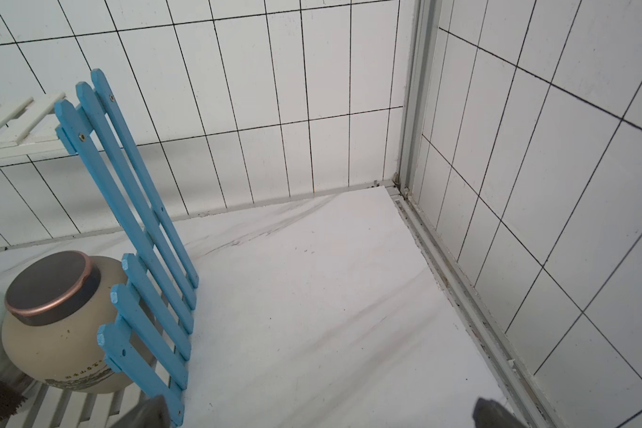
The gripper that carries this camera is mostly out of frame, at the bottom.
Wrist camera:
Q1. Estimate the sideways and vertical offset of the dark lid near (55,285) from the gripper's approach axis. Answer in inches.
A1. left 9.5 in, down 3.1 in

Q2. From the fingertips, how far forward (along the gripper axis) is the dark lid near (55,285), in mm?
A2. approx. 176 mm

